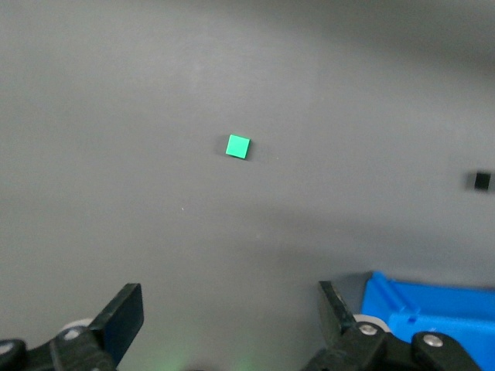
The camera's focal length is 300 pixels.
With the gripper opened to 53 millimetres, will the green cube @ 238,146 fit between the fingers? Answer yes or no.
Yes
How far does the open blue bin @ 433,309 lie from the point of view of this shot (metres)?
0.508 metres
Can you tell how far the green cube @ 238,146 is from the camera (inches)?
21.1 inches
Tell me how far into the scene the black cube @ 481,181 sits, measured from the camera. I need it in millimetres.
559 millimetres
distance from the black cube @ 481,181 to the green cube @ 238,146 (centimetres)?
46.1 centimetres
